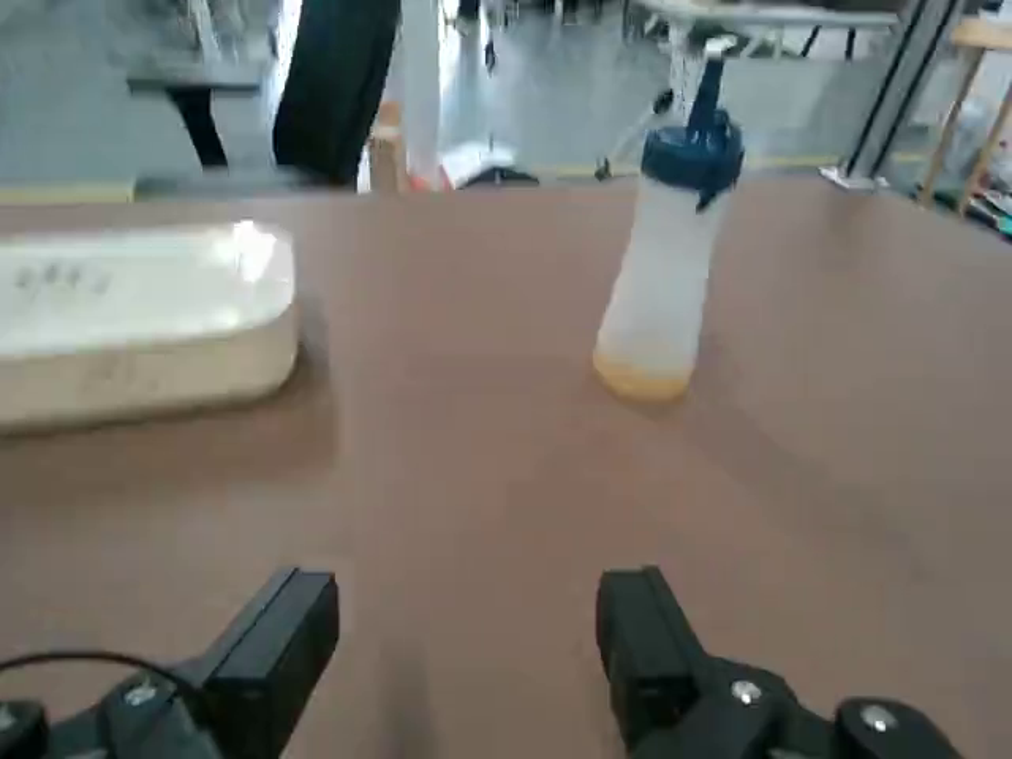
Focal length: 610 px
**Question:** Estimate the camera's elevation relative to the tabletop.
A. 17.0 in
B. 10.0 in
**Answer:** B

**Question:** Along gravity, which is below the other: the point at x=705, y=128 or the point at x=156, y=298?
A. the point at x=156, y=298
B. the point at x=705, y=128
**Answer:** A

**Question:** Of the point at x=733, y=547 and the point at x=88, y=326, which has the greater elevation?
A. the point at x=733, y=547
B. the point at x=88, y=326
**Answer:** B

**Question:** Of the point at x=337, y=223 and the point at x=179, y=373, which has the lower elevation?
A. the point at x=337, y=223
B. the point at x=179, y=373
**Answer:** A

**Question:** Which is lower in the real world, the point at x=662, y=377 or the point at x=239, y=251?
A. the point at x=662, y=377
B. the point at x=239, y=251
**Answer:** A

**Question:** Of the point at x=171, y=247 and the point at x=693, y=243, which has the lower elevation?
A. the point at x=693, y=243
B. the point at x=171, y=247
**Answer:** B

